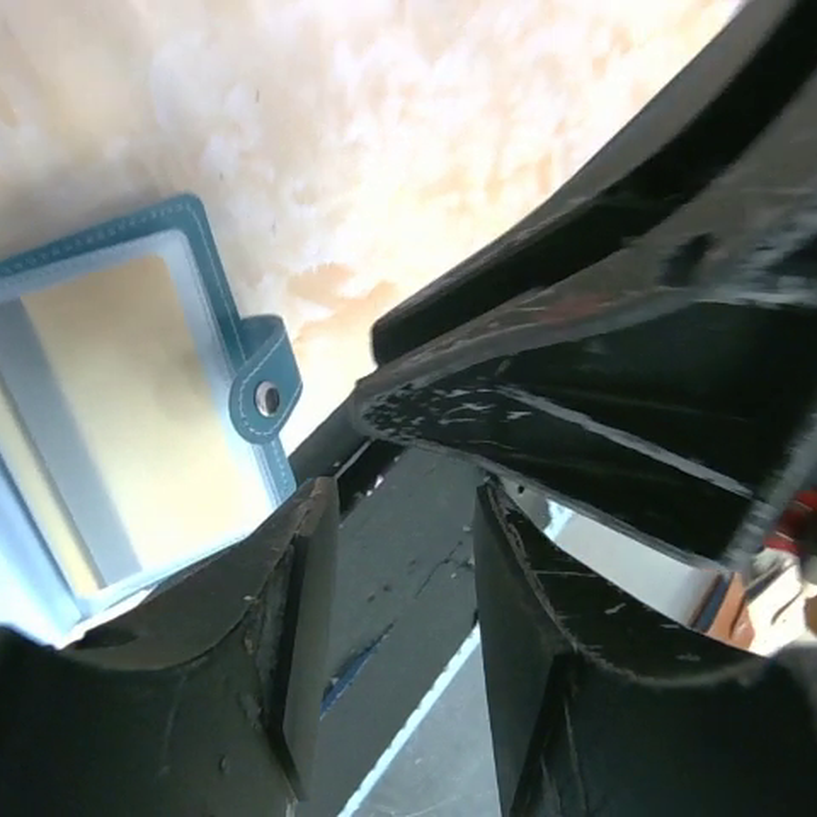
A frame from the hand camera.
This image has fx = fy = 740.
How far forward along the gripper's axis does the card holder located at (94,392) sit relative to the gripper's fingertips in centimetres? 4.8 centimetres
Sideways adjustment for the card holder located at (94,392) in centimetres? 8.2 centimetres left
